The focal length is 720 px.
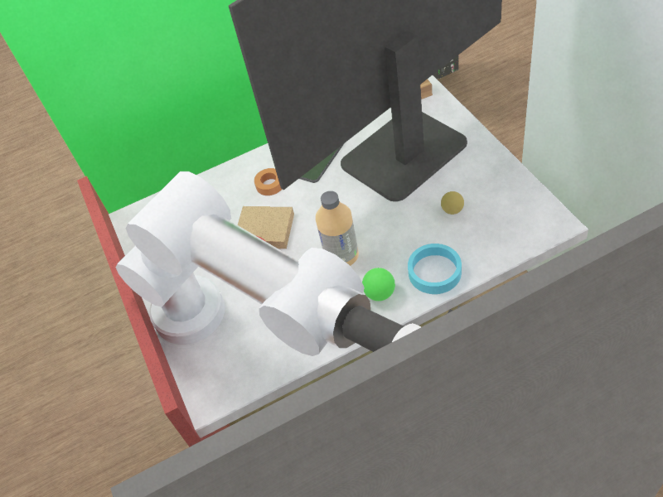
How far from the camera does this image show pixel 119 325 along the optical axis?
240.1 cm

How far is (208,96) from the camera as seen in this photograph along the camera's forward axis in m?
1.60

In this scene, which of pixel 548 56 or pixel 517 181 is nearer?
pixel 517 181

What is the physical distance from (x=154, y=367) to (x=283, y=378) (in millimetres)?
207

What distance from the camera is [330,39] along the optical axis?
112.0cm

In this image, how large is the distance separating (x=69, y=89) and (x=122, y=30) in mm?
163

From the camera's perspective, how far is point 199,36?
1489mm

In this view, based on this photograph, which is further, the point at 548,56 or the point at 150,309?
the point at 548,56

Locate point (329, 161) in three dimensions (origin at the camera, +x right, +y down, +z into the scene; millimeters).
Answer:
(-4, -175, 1457)

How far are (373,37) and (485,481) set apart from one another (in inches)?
27.99

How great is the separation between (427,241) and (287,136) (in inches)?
12.92

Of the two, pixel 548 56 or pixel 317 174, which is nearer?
pixel 317 174

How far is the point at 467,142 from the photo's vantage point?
4.710 feet

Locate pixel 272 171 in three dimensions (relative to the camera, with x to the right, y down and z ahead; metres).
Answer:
(-0.119, -0.155, 1.447)

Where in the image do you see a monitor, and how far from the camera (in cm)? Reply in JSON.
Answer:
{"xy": [355, 79], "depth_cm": 121.4}

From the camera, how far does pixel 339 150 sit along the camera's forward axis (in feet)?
4.86

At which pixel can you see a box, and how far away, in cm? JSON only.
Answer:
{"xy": [268, 223], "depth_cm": 135.8}

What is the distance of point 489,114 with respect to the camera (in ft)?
9.08

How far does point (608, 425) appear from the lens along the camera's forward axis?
1.00 metres

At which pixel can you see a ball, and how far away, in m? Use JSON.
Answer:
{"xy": [379, 284], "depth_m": 1.201}
